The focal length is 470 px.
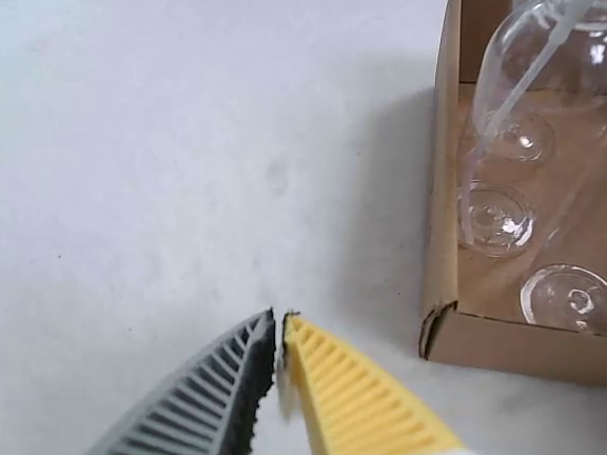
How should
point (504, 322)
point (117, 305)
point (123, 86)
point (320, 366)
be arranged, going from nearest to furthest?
point (320, 366) → point (504, 322) → point (117, 305) → point (123, 86)

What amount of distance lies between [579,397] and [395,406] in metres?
0.105

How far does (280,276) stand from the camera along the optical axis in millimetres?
201

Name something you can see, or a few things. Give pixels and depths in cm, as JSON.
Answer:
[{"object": "bare tabletop", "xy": [128, 137], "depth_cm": 25.3}]

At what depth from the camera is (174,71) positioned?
0.275m

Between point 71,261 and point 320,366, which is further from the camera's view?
point 71,261

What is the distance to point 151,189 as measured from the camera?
0.234m

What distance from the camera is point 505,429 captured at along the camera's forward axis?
16.2 cm

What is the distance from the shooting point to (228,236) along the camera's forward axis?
0.702 ft

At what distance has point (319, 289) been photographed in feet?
0.642

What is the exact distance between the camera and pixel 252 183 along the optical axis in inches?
8.94

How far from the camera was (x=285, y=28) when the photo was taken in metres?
0.283

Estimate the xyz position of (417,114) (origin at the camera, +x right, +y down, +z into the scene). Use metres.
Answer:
(0.057, -0.056, 0.237)

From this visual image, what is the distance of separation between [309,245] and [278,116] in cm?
7.9

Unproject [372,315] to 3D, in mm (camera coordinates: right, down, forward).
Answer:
(27, 35, 188)

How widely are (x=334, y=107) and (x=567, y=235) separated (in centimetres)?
12.4

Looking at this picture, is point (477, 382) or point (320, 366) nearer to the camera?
point (320, 366)

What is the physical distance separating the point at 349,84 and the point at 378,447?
0.203 m
